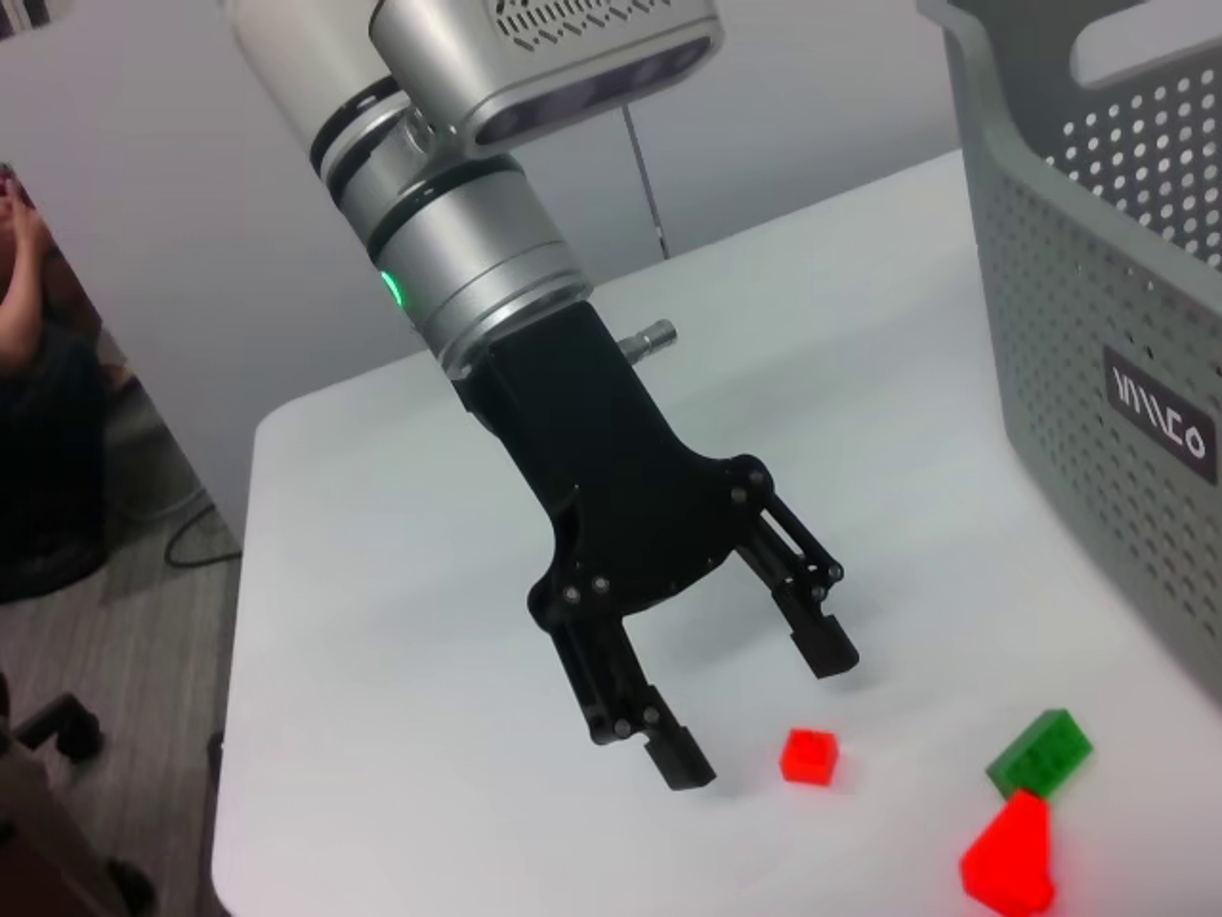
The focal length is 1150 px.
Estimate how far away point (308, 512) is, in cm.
63.1
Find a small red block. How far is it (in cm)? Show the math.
Pixel: (806, 759)
Endpoints: (805, 785), (812, 730)
Size in the image = sqrt((812 - 805)**2 + (785 - 730)**2) = 55 px
Real size ~ 1.8 cm
Depth = focal length * real size / size in the image = 1150 * 1.8 / 55 = 37.6 cm
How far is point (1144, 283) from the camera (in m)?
0.309
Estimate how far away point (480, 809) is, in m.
0.423
